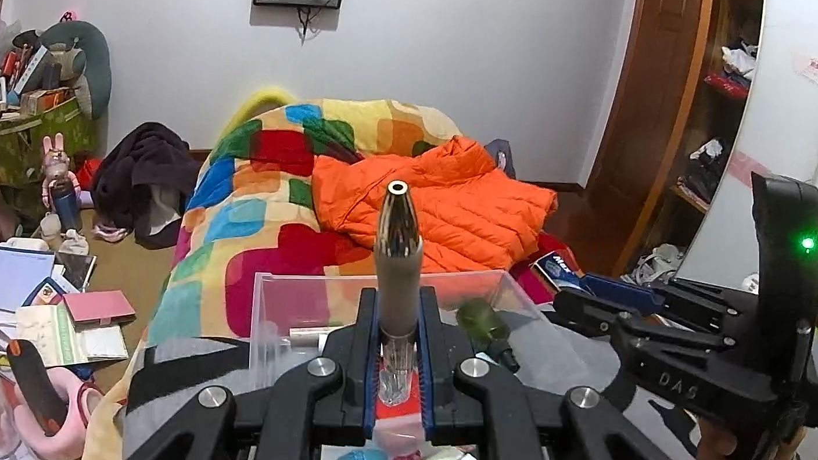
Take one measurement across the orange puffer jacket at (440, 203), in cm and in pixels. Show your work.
Real size ~ 49.3 cm
Edge pixels: (315, 208), (556, 200)
Apparent size = sqrt((556 - 315)**2 + (208 - 200)**2) = 241 px
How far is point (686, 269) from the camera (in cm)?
110.5
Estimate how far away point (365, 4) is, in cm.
151.4
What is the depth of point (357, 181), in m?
0.71
